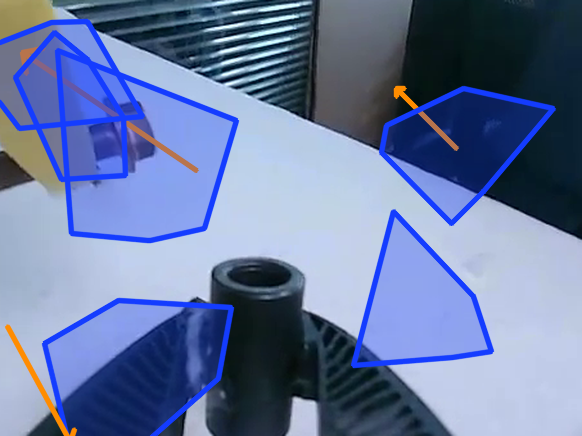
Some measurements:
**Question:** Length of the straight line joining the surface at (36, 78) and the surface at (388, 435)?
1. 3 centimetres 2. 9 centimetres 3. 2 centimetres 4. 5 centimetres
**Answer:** 2

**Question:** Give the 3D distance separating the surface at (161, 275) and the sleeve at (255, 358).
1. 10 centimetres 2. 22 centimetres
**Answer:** 2

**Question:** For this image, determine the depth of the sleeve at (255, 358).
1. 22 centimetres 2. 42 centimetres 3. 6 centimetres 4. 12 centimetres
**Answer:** 4

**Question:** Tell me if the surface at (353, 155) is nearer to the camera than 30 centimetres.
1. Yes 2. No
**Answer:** 2

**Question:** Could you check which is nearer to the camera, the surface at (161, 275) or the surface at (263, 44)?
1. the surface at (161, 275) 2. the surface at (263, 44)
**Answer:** 1

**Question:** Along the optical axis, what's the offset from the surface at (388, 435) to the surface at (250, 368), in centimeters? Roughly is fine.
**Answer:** 3 centimetres.

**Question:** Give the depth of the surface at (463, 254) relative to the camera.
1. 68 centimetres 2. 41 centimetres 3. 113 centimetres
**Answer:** 2

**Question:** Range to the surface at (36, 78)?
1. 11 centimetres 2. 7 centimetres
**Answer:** 1

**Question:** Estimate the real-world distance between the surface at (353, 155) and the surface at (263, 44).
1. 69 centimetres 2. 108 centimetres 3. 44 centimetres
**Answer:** 1

